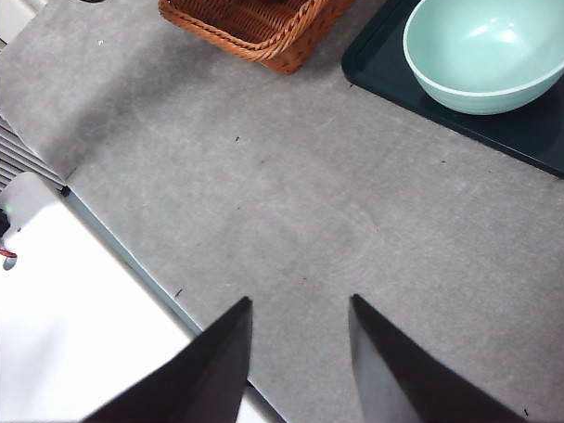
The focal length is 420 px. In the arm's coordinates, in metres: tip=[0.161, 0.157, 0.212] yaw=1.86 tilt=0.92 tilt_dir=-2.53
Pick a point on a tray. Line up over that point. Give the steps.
Tray: pixel (544, 134)
Spot straight below the gripper: (406, 380)
Error right in the picture ≈ 0.120 m
Error up in the picture ≈ 0.166 m
Picture right, in the arm's axes = (cos(yaw), sin(yaw)) = (cos(1.86), sin(1.86)) = (-0.285, 0.958)
Picture up, in the arm's axes = (-sin(yaw), cos(yaw)) = (-0.958, -0.285)
Move = error right · picture right + error up · picture up = 0.120 · (-0.285, 0.958) + 0.166 · (-0.958, -0.285) = (-0.193, 0.068) m
New position = tip + move = (0.161, 0.157) + (-0.193, 0.068) = (-0.032, 0.225) m
Distance to move = √((-0.193)² + 0.068²) = 0.205 m
Lined up to begin with (within 0.02 m)? 0.205 ≥ 0.02, so no
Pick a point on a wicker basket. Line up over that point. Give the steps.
Wicker basket: pixel (277, 34)
Spot straight below the gripper: (406, 380)
Error right in the picture ≈ -0.066 m
Error up in the picture ≈ 0.270 m
Picture right, in the arm's axes = (cos(yaw), sin(yaw)) = (cos(1.86), sin(1.86)) = (-0.285, 0.958)
Picture up, in the arm's axes = (-sin(yaw), cos(yaw)) = (-0.958, -0.285)
Move = error right · picture right + error up · picture up = -0.066 · (-0.285, 0.958) + 0.270 · (-0.958, -0.285) = (-0.240, -0.140) m
New position = tip + move = (0.161, 0.157) + (-0.240, -0.140) = (-0.079, 0.017) m
Distance to move = √((-0.240)² + (-0.140)²) = 0.278 m
Lined up to begin with (within 0.02 m)? 0.278 ≥ 0.02, so no
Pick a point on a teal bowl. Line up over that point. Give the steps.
Teal bowl: pixel (486, 48)
Spot straight below the gripper: (406, 380)
Error right in the picture ≈ 0.096 m
Error up in the picture ≈ 0.254 m
Picture right, in the arm's axes = (cos(yaw), sin(yaw)) = (cos(1.86), sin(1.86)) = (-0.285, 0.958)
Picture up, in the arm's axes = (-sin(yaw), cos(yaw)) = (-0.958, -0.285)
Move = error right · picture right + error up · picture up = 0.096 · (-0.285, 0.958) + 0.254 · (-0.958, -0.285) = (-0.271, 0.020) m
New position = tip + move = (0.161, 0.157) + (-0.271, 0.020) = (-0.110, 0.177) m
Distance to move = √((-0.271)² + 0.020²) = 0.272 m
Lined up to begin with (within 0.02 m)? 0.272 ≥ 0.02, so no
